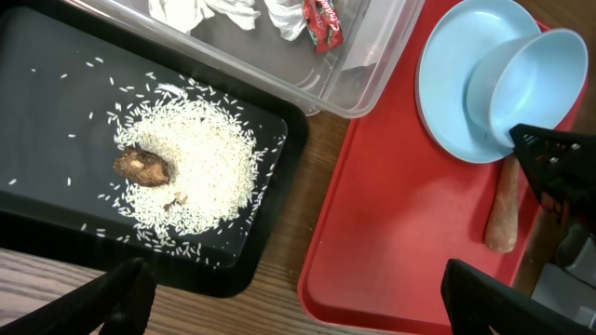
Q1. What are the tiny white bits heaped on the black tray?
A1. They look like grains of uncooked rice.

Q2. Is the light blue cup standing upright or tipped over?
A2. The light blue cup is tipped over on its side.

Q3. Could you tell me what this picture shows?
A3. It shows a wooden surface with a black tray holding spilled white grains and a brown lump, a clear bin with crumpled white scraps, and a red tray with a light blue plate and cup, with dark gripper parts at the edges.

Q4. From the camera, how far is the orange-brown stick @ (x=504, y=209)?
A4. 371 mm.

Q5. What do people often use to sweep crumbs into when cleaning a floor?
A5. A dustpan

